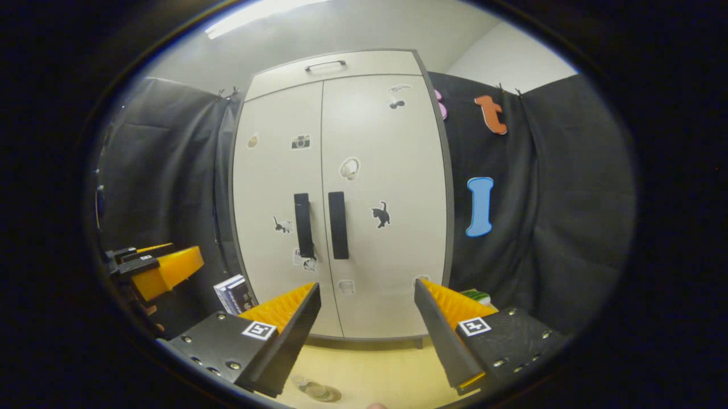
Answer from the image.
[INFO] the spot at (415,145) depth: 337mm.
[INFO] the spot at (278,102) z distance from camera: 352mm.
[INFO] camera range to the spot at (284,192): 374mm.
